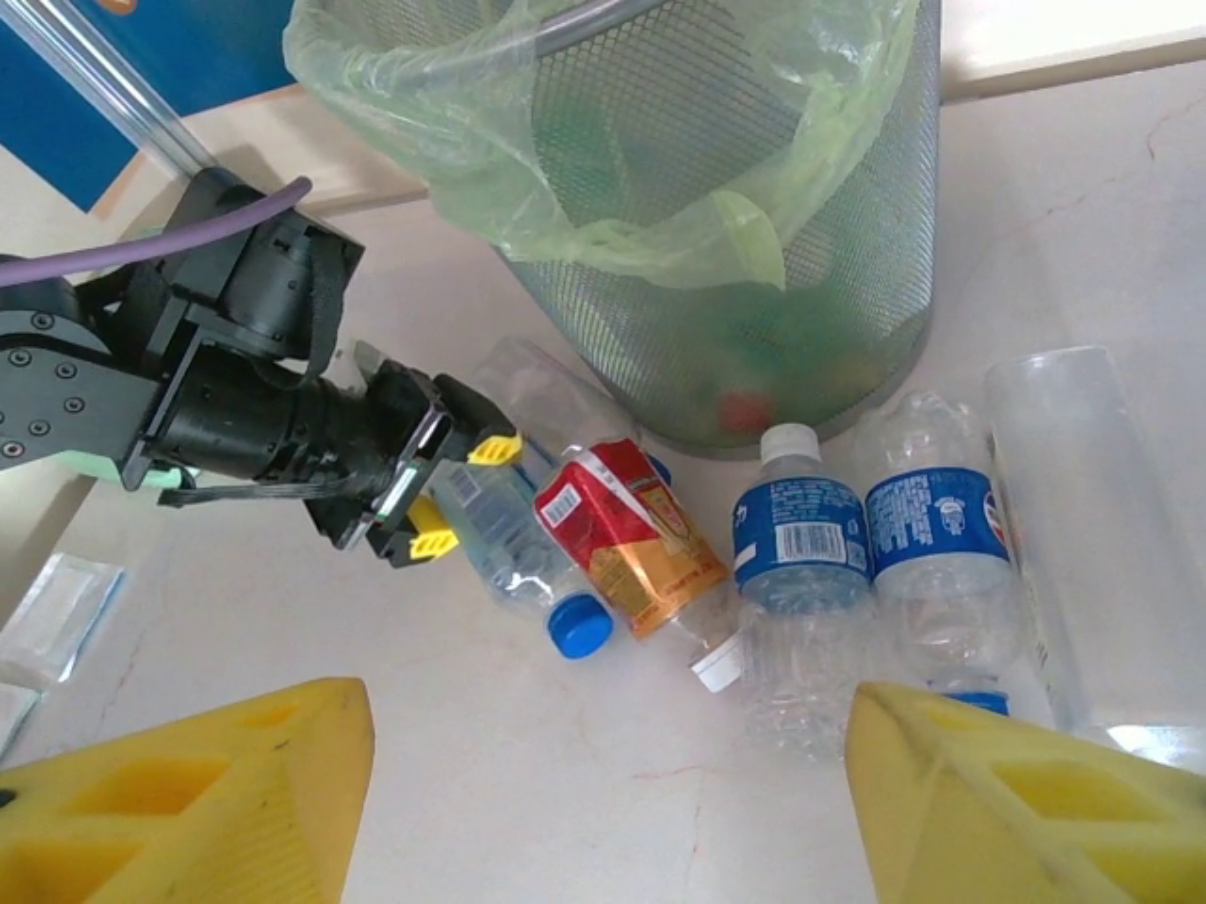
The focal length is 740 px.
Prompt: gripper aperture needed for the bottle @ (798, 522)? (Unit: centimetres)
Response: 5.8

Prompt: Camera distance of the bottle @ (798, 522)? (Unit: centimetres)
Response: 33.6

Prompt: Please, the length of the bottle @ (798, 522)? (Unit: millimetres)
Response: 162

